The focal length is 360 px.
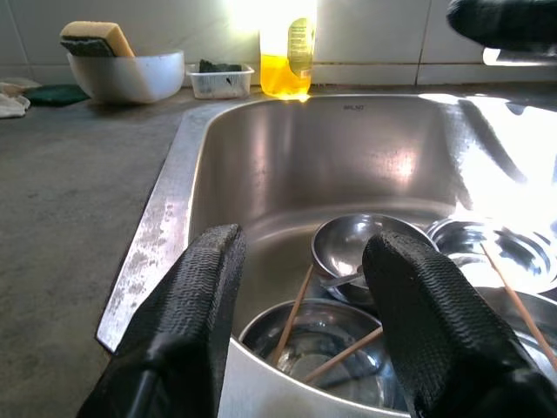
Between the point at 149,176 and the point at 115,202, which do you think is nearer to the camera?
the point at 115,202

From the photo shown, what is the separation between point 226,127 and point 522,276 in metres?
0.41

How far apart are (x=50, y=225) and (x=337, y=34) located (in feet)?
1.55

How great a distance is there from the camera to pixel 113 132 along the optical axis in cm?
33.9

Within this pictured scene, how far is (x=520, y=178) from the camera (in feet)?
1.57

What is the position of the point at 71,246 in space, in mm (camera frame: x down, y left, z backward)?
(19, 103, -172)

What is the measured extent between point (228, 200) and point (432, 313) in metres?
0.34

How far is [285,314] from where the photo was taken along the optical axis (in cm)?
36.8

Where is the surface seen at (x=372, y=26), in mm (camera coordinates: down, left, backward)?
(-270, -135, -521)

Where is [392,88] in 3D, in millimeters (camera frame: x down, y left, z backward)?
(-186, -172, -544)

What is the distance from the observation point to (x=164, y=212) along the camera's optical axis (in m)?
0.20

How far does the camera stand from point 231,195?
407 mm

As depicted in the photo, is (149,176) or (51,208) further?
(149,176)

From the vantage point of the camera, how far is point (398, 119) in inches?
20.69

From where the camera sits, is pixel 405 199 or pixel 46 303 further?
pixel 405 199

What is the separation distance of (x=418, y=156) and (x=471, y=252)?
0.16 metres

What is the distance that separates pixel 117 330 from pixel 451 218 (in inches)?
19.11

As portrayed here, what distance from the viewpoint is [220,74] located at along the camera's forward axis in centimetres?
44.6

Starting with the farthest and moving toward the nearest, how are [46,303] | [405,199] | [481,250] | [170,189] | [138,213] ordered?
[405,199] > [481,250] > [170,189] > [138,213] > [46,303]

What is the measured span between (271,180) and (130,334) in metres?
0.44

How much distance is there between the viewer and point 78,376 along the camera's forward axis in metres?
0.11

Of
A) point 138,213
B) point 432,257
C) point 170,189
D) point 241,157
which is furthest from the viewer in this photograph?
point 241,157

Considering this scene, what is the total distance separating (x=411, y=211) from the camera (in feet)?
1.86
